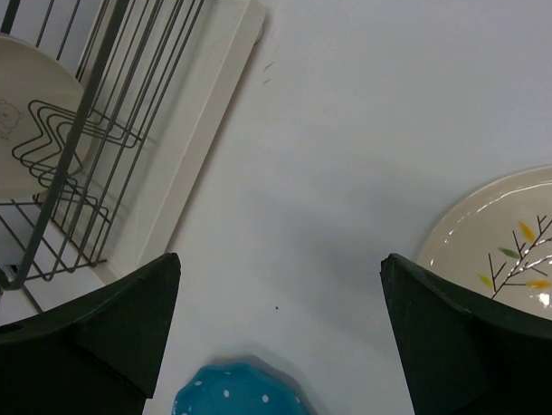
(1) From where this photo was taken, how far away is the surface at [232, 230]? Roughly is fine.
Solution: 16 inches
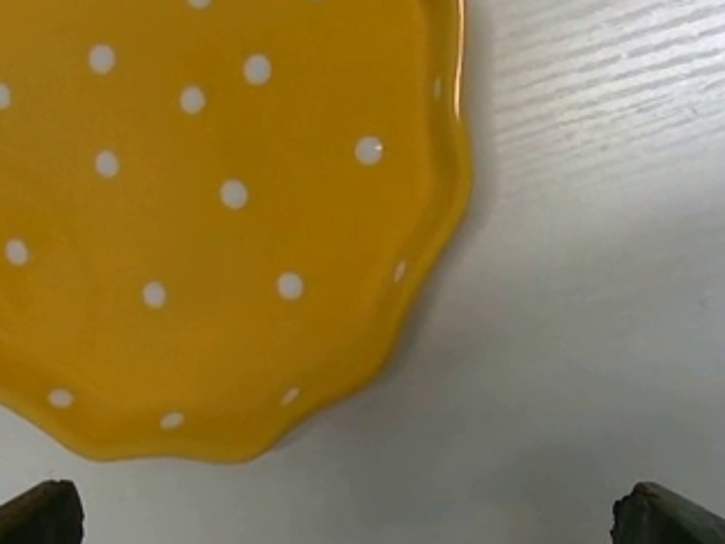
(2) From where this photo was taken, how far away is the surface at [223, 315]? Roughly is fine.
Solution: 10 inches
